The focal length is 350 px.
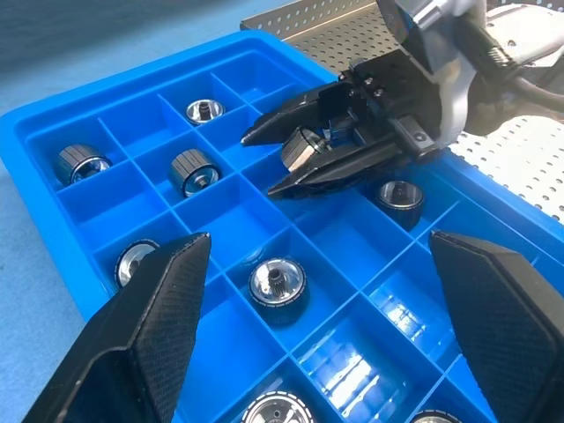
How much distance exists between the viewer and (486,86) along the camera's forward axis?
17.4cm

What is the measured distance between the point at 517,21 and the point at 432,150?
3.94 inches

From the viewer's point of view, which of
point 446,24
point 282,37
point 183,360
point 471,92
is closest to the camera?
point 183,360

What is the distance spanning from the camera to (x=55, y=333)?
0.666 feet

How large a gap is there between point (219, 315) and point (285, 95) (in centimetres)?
19.1

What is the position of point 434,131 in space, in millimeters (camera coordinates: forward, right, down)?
(183, 80, -45)

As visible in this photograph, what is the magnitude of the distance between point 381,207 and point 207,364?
15.0 cm

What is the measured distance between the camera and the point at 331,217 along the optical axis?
0.797 feet

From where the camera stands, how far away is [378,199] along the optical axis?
0.790 ft

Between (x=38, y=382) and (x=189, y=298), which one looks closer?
(x=189, y=298)

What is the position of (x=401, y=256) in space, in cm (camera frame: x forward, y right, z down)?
(20.9, 7.1, 2.5)

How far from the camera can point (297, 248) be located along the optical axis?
21.8 centimetres

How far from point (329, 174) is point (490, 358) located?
124 mm

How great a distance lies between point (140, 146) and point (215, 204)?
0.10 m

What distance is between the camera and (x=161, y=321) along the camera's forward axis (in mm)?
69

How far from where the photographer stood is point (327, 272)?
0.20 m

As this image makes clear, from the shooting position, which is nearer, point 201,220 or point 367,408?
point 367,408

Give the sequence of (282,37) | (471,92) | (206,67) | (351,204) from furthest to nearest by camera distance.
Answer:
(282,37) > (206,67) > (351,204) > (471,92)

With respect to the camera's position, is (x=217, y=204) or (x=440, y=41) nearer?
(x=440, y=41)

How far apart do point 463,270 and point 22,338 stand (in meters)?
0.24

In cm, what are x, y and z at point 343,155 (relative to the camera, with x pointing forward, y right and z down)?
(18.6, 3.2, -3.2)

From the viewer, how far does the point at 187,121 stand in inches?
10.41

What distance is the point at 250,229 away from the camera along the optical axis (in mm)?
242
